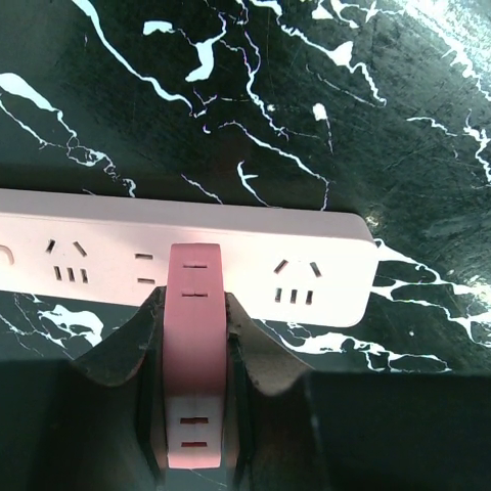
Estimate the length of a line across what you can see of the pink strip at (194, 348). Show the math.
Actual span ~ 6.4 cm
Edges: (194, 243), (194, 467)
Span in the image = 467 - 243 = 224 px
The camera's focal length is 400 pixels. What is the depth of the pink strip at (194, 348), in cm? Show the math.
Depth = focal length * actual span / span in the image = 400 * 6.4 / 224 = 11.4 cm
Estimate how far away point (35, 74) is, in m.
0.161
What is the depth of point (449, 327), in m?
0.195
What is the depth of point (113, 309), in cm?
22.4
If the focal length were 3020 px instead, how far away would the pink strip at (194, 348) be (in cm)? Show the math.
Depth = focal length * actual span / span in the image = 3020 * 6.4 / 224 = 86.3 cm
